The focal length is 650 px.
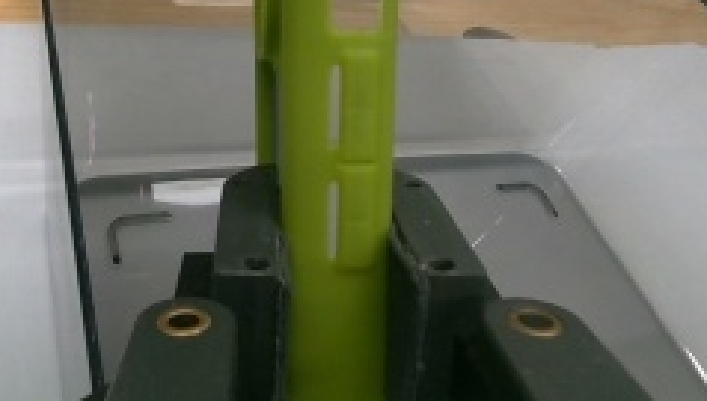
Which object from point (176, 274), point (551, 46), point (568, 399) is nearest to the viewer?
point (568, 399)

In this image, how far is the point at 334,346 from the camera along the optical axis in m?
0.09

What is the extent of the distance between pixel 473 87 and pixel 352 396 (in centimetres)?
19.4

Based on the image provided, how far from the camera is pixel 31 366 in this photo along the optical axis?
171mm

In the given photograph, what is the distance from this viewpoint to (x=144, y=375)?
6.2cm

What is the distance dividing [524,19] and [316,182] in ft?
0.58

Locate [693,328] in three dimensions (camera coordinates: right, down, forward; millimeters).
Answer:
(124, 47, 261)

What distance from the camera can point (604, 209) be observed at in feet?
0.95

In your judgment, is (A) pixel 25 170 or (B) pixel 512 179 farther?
(B) pixel 512 179

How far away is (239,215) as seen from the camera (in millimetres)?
91

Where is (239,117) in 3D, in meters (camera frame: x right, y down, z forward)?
(-0.043, -0.031, 0.237)

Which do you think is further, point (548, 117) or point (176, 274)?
point (548, 117)

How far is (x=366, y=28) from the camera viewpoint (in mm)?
87

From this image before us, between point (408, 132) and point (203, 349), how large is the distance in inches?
8.71

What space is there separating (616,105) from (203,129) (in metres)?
0.17

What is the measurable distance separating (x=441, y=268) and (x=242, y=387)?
0.095ft

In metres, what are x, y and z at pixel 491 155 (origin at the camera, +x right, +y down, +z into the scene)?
(0.061, -0.020, 0.302)

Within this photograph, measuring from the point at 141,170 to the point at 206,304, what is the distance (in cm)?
16.6

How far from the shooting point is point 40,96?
0.23 meters

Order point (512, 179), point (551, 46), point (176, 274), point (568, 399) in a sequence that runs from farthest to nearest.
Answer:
point (512, 179) → point (551, 46) → point (176, 274) → point (568, 399)

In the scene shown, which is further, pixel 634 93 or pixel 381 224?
pixel 634 93

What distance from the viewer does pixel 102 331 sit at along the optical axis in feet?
0.61

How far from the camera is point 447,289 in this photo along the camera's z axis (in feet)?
0.26
